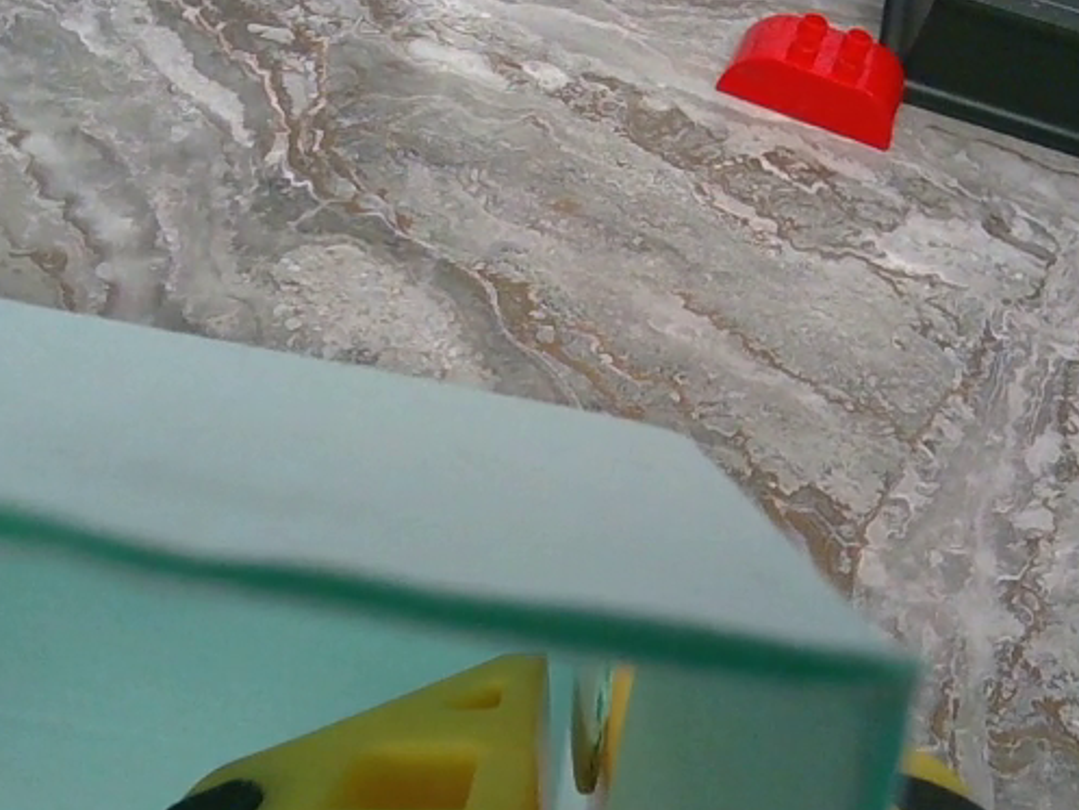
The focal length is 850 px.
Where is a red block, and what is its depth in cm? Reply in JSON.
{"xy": [828, 77], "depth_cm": 28.3}
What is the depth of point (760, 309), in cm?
24.2
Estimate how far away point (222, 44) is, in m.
0.28
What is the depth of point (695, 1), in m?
0.34
